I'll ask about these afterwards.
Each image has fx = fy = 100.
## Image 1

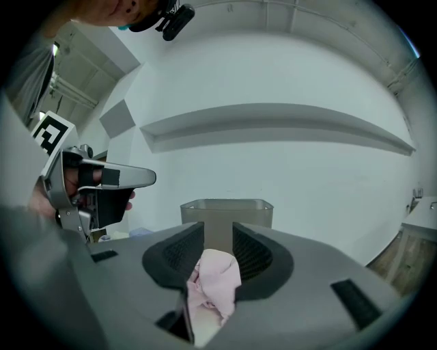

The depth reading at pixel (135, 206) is 53.3 centimetres.
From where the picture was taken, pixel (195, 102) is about 50.7 centimetres away.
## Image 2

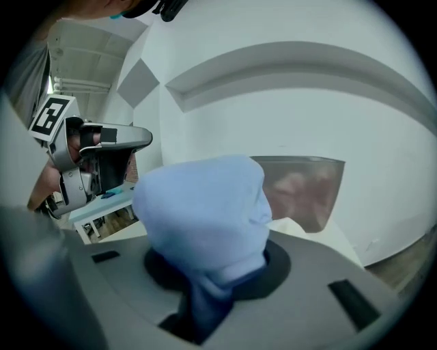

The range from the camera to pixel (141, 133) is 12.5 centimetres.
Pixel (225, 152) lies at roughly 55.7 centimetres from the camera.
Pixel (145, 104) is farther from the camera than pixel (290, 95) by 16.3 centimetres.
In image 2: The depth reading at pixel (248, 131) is 48.4 centimetres.
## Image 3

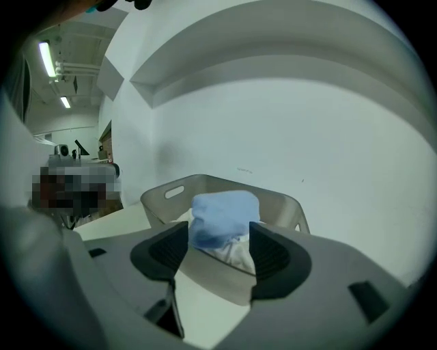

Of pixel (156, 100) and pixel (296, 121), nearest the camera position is pixel (296, 121).
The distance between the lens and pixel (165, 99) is 42.7 centimetres.
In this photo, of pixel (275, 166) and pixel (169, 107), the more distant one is pixel (169, 107).
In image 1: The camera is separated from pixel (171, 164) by 66.2 centimetres.
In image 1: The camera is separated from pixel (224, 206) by 55.3 centimetres.
